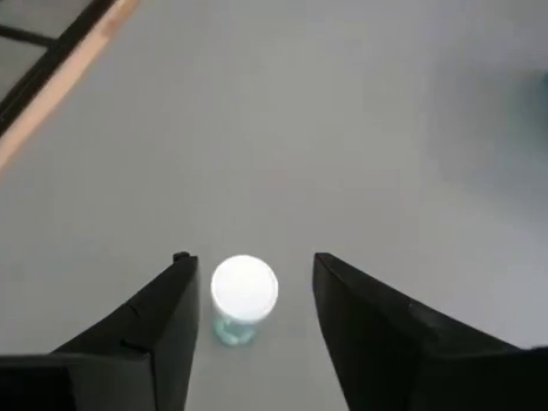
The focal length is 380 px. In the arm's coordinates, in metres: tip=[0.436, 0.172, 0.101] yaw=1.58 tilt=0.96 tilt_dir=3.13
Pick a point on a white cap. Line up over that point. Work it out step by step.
White cap: pixel (243, 288)
Spot straight below the gripper: (245, 367)
Error right in the image ~ -0.003 m
Error up in the image ~ 0.020 m
Image right, in the arm's axes = (cos(yaw), sin(yaw)) = (cos(1.58), sin(1.58)) = (-0.009, 1.000)
Image up, in the arm's axes = (-sin(yaw), cos(yaw)) = (-1.000, -0.009)
Move = error right * image right + error up * image up = -0.003 * (-0.009, 1.000) + 0.020 * (-1.000, -0.009) = (-0.020, -0.003) m
Target = tip + move = (0.436, 0.172) + (-0.020, -0.003) = (0.416, 0.169) m
Distance to move = sqrt((-0.020)**2 + (-0.003)**2) = 0.02022 m
Lined up before the move (within 0.02 m)? 0.02022 >= 0.02, so no
